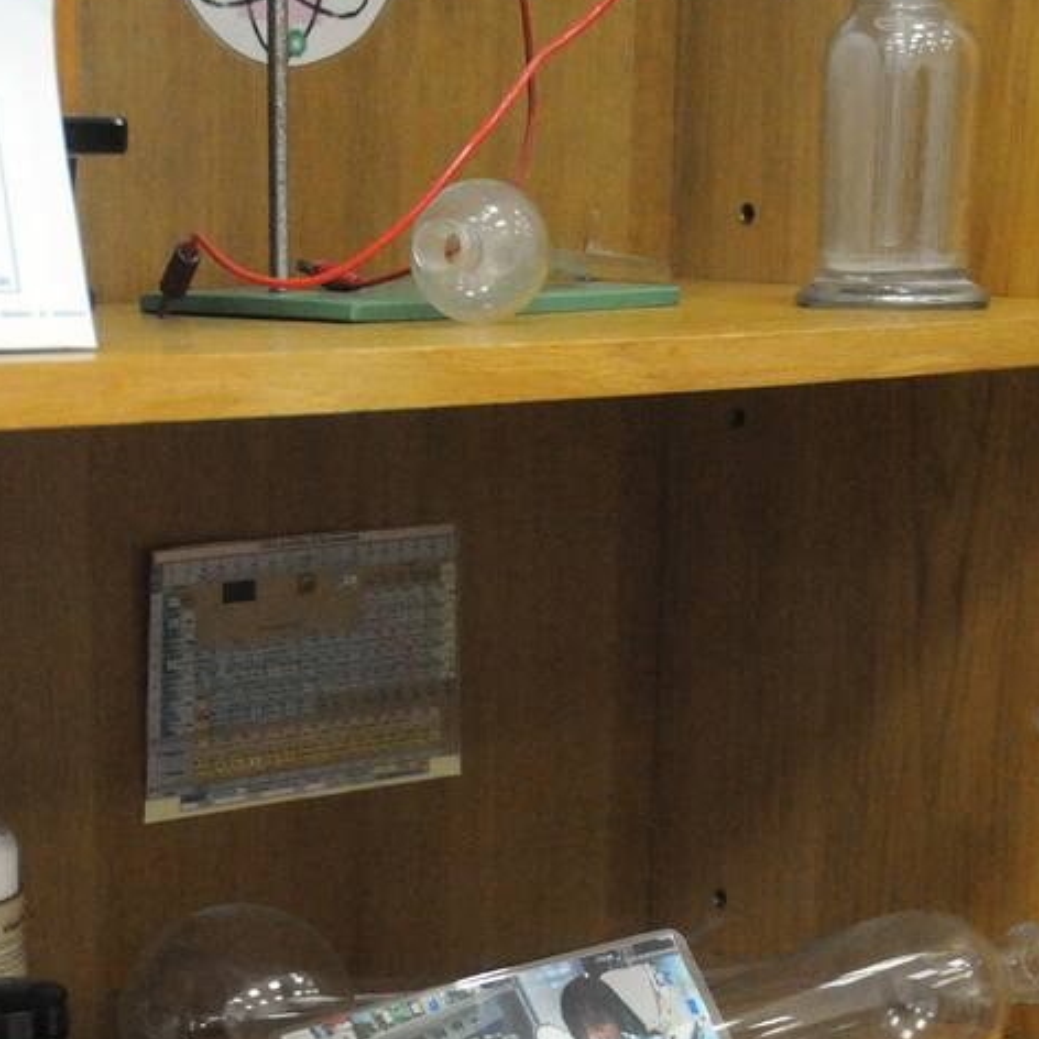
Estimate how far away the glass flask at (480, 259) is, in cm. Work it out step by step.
Endpoints: (480, 178), (480, 325)
Actual span ≈ 5.6 cm
Span in the image = 325 − 178 = 147 px
Focal length ≈ 2980 px
Distance = focal length × actual span ÷ span in the image = 2980 × 5.6 ÷ 147 = 113.5 cm
